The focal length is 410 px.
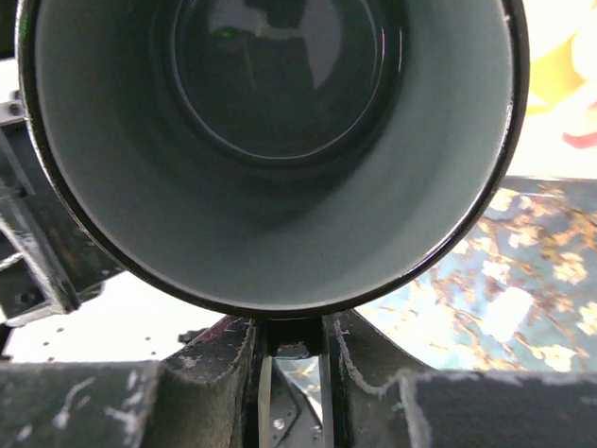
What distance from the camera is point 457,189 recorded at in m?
0.089

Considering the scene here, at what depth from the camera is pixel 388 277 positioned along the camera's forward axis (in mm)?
91

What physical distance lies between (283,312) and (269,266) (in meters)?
0.015

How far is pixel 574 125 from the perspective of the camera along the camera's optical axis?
284 millimetres

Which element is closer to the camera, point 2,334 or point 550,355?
point 550,355

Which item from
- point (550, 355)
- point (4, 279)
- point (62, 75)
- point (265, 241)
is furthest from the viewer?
point (550, 355)

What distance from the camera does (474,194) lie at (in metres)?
0.085

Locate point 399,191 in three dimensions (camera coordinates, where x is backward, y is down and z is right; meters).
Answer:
(-0.107, -0.009, 0.027)

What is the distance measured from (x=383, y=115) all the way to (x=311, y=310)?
0.069 metres

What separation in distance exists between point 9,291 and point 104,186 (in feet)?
0.413

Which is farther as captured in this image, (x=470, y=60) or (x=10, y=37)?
(x=10, y=37)

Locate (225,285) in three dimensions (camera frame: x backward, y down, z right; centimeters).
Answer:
(-9.7, 1.5, -1.7)

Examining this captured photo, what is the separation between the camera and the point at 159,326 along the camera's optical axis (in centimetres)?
55.9

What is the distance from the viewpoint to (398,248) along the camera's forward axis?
0.311 feet

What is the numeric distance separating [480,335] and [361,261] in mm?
329

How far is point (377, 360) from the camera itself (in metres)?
0.074

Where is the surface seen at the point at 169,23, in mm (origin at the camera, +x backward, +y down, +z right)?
(-121, -59, -38)

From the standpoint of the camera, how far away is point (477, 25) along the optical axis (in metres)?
0.081

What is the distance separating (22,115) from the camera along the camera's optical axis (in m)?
0.197

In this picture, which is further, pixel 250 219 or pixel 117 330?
pixel 117 330

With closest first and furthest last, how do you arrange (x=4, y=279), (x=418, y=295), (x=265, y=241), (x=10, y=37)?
(x=265, y=241) < (x=4, y=279) < (x=10, y=37) < (x=418, y=295)

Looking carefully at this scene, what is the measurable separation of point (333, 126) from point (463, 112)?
0.183ft

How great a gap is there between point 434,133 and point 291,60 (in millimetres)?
59
